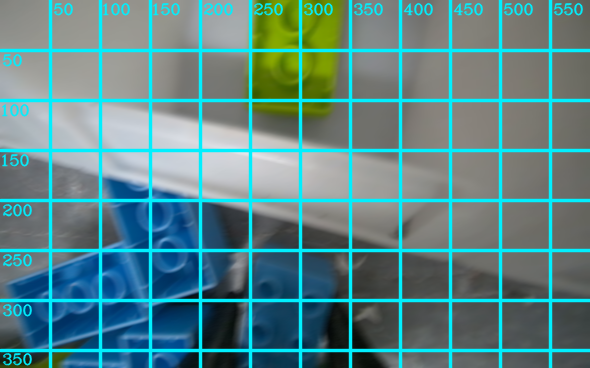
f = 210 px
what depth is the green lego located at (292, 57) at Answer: 0.076 meters
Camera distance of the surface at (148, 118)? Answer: 0.052 meters
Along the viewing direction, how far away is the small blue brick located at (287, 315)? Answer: 0.079 meters
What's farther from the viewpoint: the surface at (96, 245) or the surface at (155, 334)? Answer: the surface at (96, 245)
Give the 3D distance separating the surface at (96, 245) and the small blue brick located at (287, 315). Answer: 0.109 meters
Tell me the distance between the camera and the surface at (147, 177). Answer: 0.066 meters
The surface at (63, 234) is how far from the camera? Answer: 0.115 meters
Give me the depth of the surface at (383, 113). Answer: 0.083 meters
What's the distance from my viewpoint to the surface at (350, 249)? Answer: 0.093 meters
